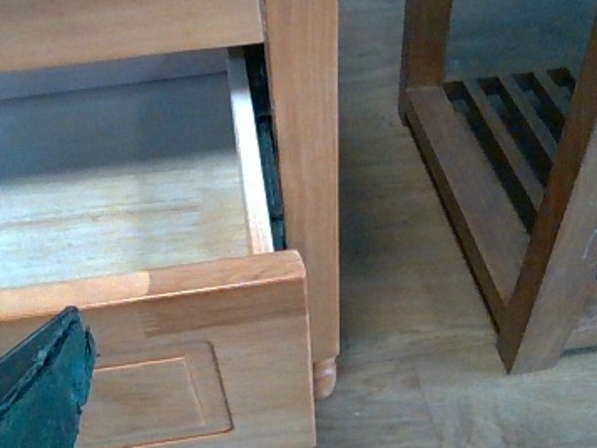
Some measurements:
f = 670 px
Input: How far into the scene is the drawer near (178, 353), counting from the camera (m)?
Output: Approx. 0.262 meters.
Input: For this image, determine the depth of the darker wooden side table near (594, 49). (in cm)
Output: Approx. 40.1 centimeters.
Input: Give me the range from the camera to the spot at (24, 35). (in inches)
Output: Approx. 12.1 inches.
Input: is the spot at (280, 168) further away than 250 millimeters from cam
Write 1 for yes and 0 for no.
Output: 1
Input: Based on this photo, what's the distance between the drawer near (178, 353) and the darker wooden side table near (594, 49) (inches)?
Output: Approx. 12.2 inches.
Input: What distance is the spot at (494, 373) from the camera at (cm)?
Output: Approx. 65.7 centimeters.
